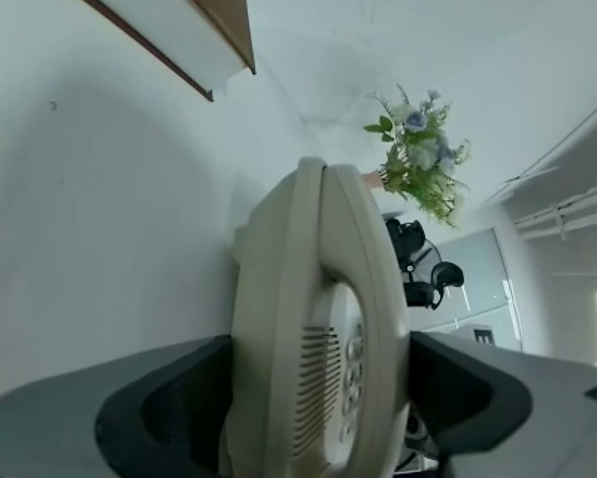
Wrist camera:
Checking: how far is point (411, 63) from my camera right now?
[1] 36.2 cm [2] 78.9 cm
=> [1]
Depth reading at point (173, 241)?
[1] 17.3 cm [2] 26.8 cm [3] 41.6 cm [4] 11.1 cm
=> [4]
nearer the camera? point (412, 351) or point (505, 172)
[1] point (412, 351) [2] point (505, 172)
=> [1]
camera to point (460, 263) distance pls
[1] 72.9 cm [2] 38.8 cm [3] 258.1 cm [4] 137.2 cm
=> [3]
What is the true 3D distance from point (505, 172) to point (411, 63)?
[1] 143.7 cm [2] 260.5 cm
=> [1]
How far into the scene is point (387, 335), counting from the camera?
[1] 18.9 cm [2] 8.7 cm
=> [2]
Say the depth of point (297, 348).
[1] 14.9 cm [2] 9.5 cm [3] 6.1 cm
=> [2]
